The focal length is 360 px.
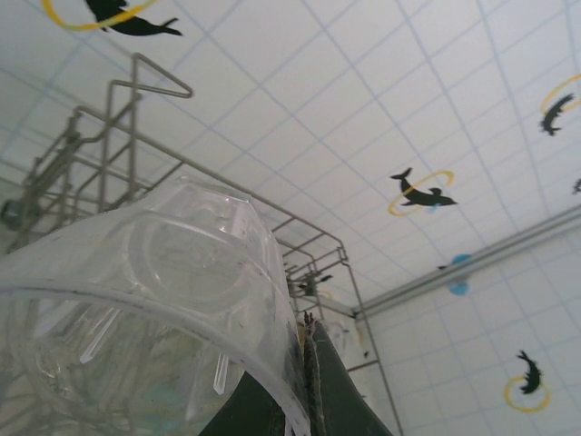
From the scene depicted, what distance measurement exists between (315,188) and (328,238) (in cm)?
15.4

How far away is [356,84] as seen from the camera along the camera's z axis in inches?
17.13

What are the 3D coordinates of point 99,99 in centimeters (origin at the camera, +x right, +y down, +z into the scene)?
(-21.2, -13.4, 39.4)

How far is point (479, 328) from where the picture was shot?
81.8cm

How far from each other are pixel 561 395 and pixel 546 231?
1.097 ft

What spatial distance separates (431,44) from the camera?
1.349ft

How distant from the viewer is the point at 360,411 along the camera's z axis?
55mm

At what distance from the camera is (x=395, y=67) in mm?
427

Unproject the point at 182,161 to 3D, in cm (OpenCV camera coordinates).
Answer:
(-14.5, -7.9, 48.1)

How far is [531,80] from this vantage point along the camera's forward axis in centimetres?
47.8

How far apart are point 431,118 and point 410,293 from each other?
1.817 ft

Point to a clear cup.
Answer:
[164,273]

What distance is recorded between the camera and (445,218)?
71.6 centimetres

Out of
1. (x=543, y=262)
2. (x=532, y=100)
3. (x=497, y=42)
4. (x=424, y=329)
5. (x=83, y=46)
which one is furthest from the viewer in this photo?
(x=424, y=329)

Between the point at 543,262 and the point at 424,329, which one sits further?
the point at 424,329

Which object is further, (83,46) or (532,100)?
(532,100)

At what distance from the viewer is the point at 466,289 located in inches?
34.12

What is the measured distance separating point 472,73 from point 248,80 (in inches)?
11.31
